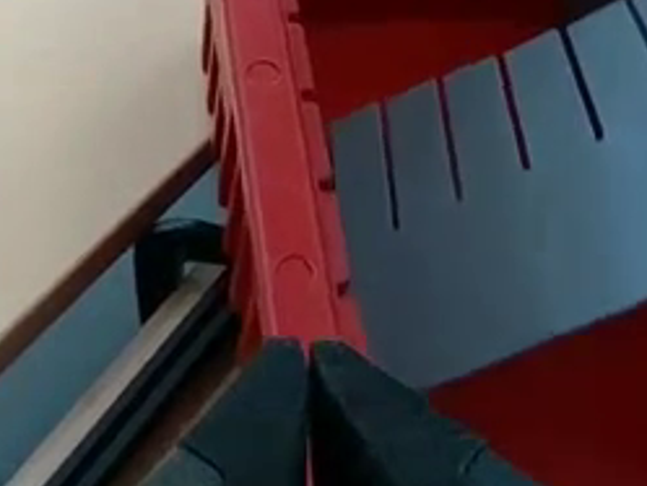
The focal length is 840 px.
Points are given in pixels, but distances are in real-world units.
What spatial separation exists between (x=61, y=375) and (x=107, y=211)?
8.7 cm

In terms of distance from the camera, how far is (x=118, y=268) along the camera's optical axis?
17.62 inches

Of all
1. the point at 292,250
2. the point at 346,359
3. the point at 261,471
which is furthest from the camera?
the point at 292,250

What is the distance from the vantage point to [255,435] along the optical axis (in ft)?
0.252

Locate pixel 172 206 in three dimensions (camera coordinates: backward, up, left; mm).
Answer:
(-445, 20, 81)

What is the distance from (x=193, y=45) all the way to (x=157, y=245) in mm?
132

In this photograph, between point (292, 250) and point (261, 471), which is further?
point (292, 250)

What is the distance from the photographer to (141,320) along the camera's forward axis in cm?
44.8

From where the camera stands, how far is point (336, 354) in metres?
0.100

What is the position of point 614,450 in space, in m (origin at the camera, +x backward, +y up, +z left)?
(-0.390, -0.092, -0.127)

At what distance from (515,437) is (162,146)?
0.754 feet

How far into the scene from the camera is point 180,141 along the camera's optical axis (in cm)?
45.4

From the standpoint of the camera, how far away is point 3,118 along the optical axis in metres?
0.449

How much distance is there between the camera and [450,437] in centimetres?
7.9

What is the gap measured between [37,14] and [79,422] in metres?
0.261

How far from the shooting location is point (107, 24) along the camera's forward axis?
50.1 cm

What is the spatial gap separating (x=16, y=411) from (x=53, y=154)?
13.6 cm

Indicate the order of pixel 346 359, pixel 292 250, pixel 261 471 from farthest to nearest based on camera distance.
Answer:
pixel 292 250, pixel 346 359, pixel 261 471

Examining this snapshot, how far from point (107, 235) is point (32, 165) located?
0.062 metres

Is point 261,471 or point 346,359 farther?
point 346,359

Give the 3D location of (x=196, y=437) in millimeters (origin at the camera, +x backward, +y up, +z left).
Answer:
(-76, -18, 12)

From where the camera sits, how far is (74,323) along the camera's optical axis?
0.433 meters
